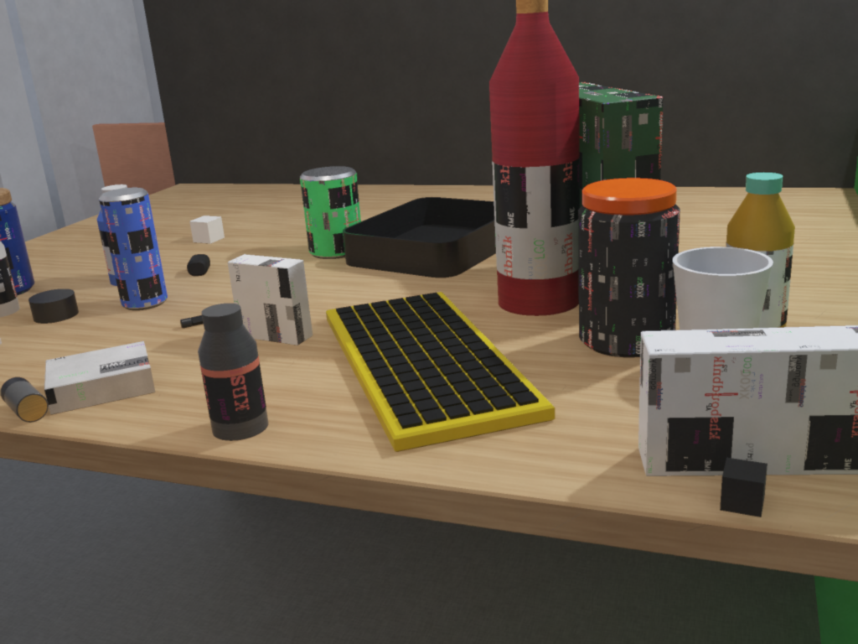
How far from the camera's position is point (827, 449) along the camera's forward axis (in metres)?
0.57

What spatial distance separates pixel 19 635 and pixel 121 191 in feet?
3.10

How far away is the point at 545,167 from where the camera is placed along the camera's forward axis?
83.1 centimetres

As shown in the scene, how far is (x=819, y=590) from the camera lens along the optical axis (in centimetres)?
140.3

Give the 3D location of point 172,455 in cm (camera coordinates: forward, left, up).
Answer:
(66.8, 20.1, -10.4)

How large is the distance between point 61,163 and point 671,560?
12.082 ft

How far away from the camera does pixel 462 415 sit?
2.156 ft

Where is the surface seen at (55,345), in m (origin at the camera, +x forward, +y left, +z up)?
(0.900, 0.393, -0.025)

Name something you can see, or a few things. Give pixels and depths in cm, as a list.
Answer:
- box (97,377): 74.9 cm
- can (329,208): 110.2 cm

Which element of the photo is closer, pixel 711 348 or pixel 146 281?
pixel 711 348

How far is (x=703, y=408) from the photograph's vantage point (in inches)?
22.25

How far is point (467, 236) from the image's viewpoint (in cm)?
103.5

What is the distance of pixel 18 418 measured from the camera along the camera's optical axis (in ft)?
2.43

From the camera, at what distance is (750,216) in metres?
0.75

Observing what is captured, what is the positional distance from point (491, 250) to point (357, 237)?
0.17 metres

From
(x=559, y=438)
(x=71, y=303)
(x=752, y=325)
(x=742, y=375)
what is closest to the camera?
(x=742, y=375)

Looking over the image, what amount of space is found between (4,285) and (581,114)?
68.2 centimetres

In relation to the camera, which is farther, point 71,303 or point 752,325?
point 71,303
